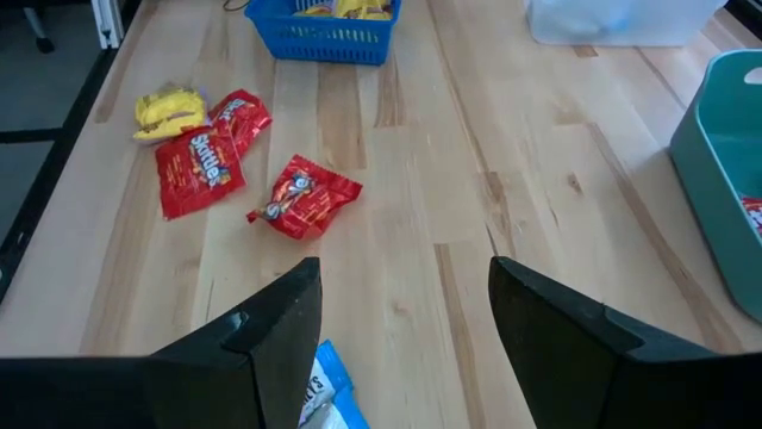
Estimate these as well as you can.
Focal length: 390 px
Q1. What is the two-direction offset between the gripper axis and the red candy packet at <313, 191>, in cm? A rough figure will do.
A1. left 6; down 4

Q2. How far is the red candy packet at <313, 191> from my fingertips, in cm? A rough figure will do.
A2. 21

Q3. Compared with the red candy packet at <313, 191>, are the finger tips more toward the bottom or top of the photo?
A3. bottom

